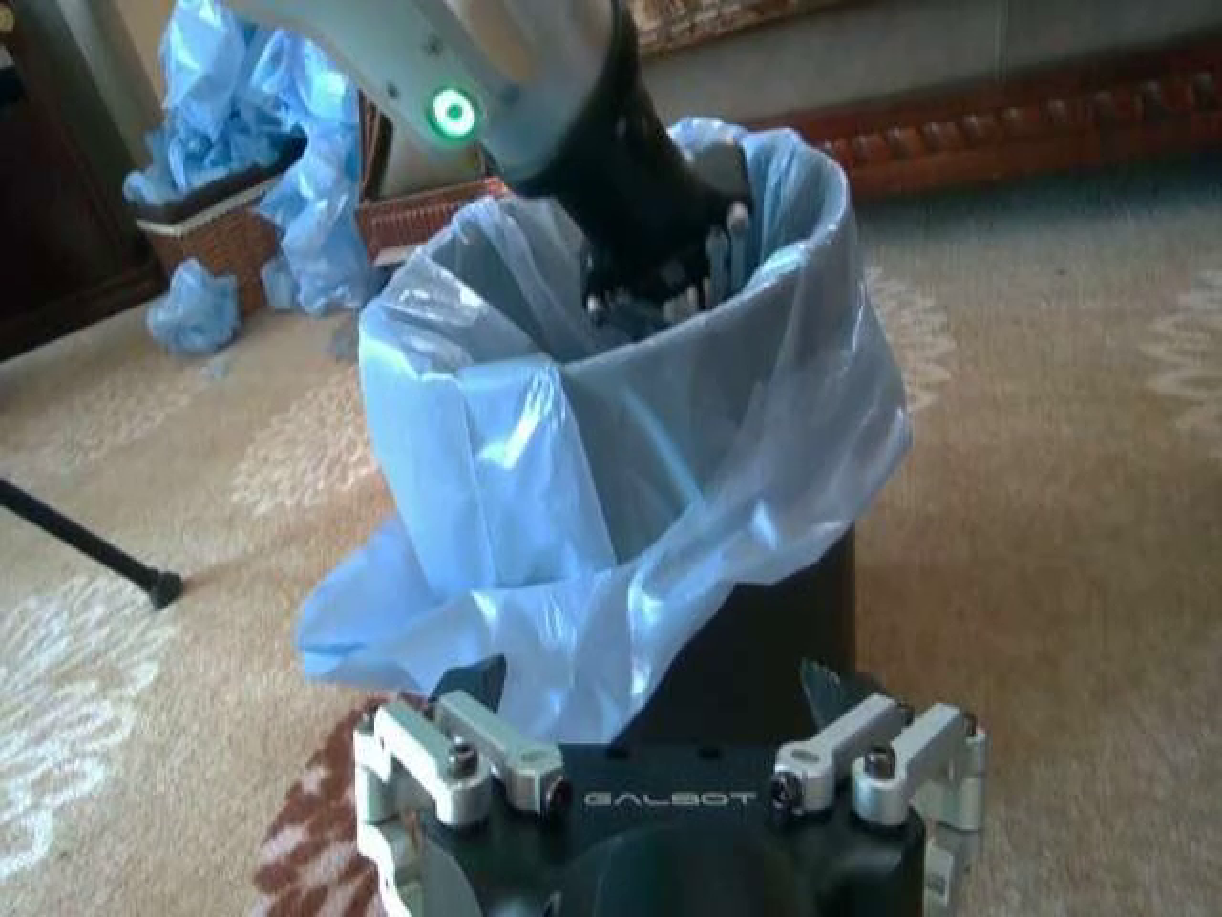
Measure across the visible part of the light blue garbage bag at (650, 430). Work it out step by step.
True size ≈ 20.8 cm
Opposite edges: (362, 371), (885, 479)
Apparent size = √((885 − 362)² + (479 − 371)²) = 534 px
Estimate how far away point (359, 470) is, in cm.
78.2
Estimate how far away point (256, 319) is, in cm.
133.7
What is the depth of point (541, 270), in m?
0.365
